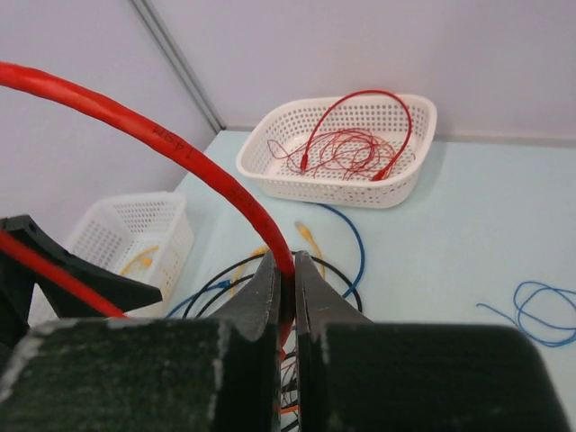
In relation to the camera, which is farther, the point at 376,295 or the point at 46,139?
the point at 46,139

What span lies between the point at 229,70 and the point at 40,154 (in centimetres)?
42.4

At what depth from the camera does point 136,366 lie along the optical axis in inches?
1.24

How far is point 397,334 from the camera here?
1.32 inches

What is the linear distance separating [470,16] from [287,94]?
1.276ft

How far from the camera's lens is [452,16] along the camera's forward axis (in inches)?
20.22

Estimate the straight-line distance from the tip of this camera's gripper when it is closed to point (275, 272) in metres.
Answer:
0.036

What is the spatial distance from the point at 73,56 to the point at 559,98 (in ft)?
2.810

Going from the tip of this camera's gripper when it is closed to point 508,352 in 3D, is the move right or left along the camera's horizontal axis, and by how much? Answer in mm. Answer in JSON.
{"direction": "right", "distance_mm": 21}

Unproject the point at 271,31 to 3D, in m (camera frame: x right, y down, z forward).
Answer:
(-0.040, -0.360, 0.673)

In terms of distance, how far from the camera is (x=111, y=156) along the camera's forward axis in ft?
2.526

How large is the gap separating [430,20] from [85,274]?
0.570 metres

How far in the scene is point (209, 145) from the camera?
3.280 ft

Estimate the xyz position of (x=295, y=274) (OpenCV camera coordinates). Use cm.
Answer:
(0.1, 1.8, 11.3)

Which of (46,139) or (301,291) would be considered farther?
(46,139)

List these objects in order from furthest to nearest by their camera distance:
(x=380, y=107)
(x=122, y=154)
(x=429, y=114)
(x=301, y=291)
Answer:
(x=122, y=154) → (x=380, y=107) → (x=429, y=114) → (x=301, y=291)

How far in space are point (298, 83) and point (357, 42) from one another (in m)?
0.168

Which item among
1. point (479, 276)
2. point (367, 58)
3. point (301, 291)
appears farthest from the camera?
point (367, 58)

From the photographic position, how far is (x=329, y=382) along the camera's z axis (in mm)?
32

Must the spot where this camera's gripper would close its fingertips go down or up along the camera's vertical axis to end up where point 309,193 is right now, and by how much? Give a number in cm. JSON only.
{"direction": "up", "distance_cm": 6.2}

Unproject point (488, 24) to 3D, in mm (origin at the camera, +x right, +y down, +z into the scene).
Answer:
(283, -279, 501)

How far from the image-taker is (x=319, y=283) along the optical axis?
104mm

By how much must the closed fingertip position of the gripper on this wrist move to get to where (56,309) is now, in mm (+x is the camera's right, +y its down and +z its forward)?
(-181, 53, 120)

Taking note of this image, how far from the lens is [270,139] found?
2.505ft

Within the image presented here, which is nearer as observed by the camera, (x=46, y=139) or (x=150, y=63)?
(x=46, y=139)

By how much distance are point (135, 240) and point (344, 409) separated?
2.758ft

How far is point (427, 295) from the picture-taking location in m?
0.492
